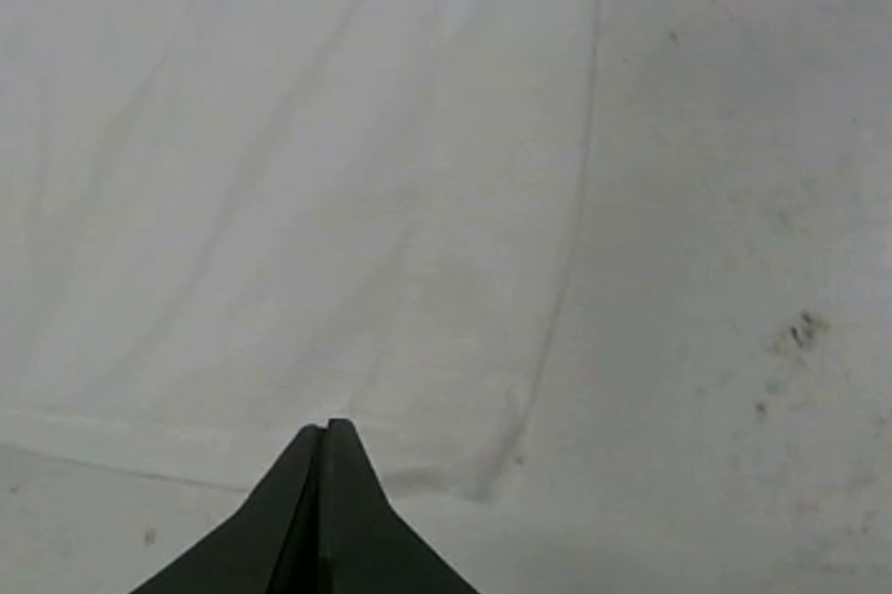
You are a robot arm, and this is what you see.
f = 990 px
**How long is a straight line from the fingertips to the white fabric at (241, 8)?**
0.202 m in a straight line.

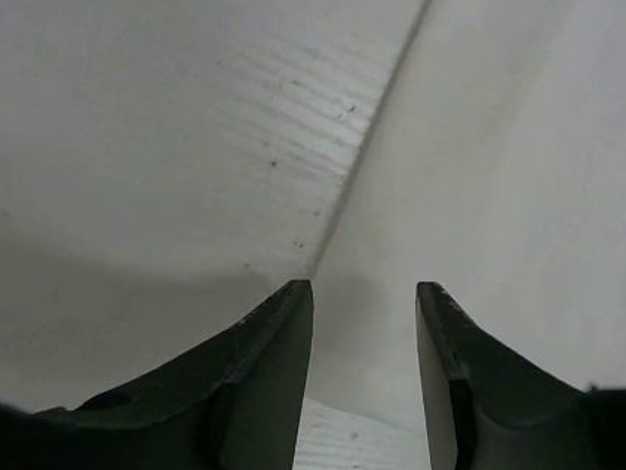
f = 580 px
**How long is a straight line from the fingertips to the white fabric at (616, 154)?**
0.118 m in a straight line.

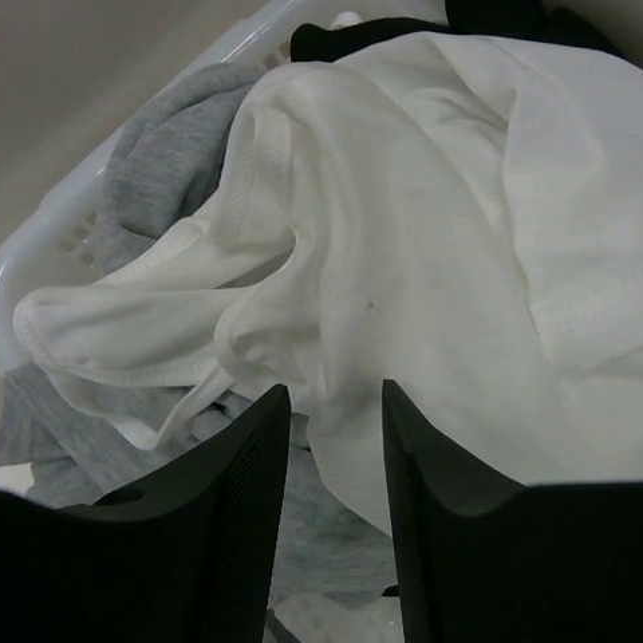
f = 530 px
**How long is a straight line from the fingertips to the perforated white basket at (44, 253)?**
0.194 m in a straight line.

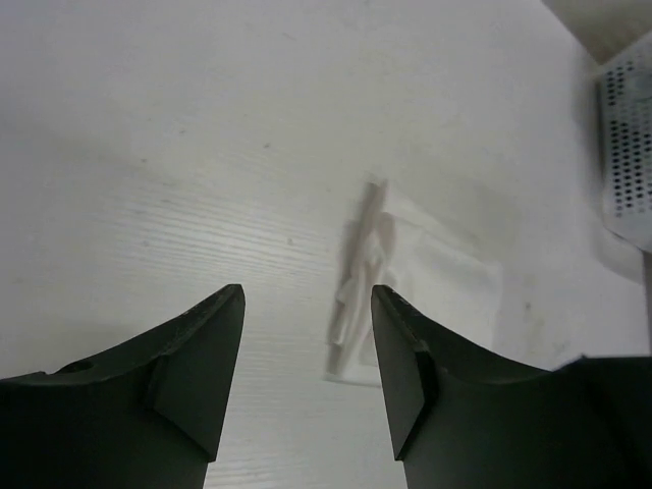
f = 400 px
**How long is a straight line from the fingertips to the white garment at (431, 262)?**
0.211 m in a straight line.

